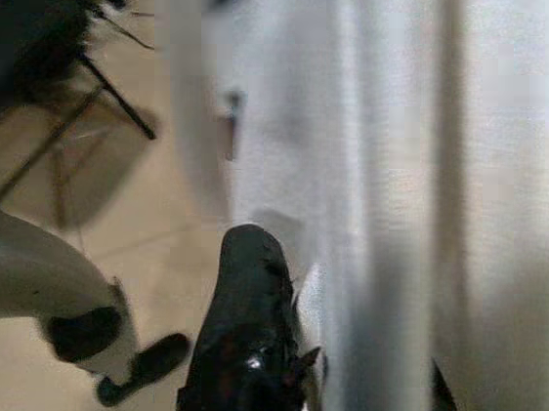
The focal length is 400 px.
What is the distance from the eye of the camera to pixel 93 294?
1.513 feet

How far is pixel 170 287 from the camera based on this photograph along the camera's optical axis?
85.9cm

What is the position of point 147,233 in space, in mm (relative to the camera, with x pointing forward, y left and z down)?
(926, 302, 67)

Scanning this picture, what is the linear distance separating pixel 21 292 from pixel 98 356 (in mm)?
159

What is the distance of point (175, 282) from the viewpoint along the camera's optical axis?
2.832 feet

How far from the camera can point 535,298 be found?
0.07m

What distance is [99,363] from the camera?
50.8cm

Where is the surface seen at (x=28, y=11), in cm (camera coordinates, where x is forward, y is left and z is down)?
(81.5, 51.5, -40.7)

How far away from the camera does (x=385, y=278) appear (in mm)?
73

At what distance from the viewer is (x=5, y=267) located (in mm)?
346

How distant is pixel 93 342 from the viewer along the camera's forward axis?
463mm

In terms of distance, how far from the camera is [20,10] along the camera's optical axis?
2.680ft

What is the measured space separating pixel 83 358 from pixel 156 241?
0.46 meters

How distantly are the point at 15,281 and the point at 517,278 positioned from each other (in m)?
0.41

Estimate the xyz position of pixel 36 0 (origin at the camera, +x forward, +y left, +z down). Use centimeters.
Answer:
(83.2, 50.8, -43.8)
